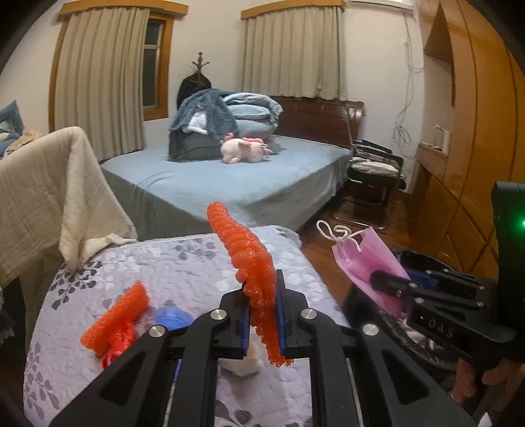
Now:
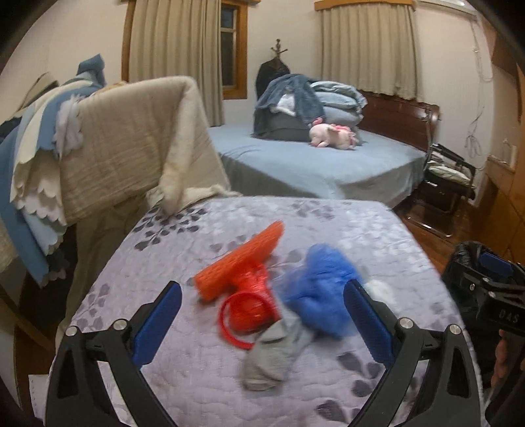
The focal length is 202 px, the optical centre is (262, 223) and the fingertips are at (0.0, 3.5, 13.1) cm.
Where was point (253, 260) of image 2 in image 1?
[122, 320]
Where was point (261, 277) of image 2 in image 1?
[126, 337]
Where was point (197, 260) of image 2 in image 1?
[93, 316]
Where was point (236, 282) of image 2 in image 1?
[110, 341]
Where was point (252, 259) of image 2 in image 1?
[121, 320]
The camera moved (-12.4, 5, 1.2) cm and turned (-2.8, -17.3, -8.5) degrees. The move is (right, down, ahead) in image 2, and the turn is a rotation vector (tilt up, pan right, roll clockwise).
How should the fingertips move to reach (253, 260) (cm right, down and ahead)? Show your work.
In image 1: (122, 320)
Lens distortion: too large to triangulate
Depth by eye ≈ 23.3 cm
Right of the camera = (x - centre x) × depth / focal length = (253 - 262) × 23.3 / 202 = -1.0 cm
Down from the camera = (y - centre y) × depth / focal length = (260 - 223) × 23.3 / 202 = 4.3 cm
Offset = (right, down, depth) - fingertips = (-1.0, 4.3, 23.3) - (0.0, 3.5, 13.1) = (-1.0, 0.8, 10.2) cm
Between the fingers? no
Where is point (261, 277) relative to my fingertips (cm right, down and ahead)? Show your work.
In image 1: (126, 337)
Lens distortion: too large to triangulate
Depth by eye ≈ 21.7 cm
Right of the camera = (x - centre x) × depth / focal length = (261 - 262) × 21.7 / 202 = -0.1 cm
Down from the camera = (y - centre y) × depth / focal length = (277 - 223) × 21.7 / 202 = 5.8 cm
Offset = (right, down, depth) - fingertips = (-0.1, 5.8, 21.7) - (0.0, 3.5, 13.1) = (-0.1, 2.3, 8.6) cm
Between the fingers? no
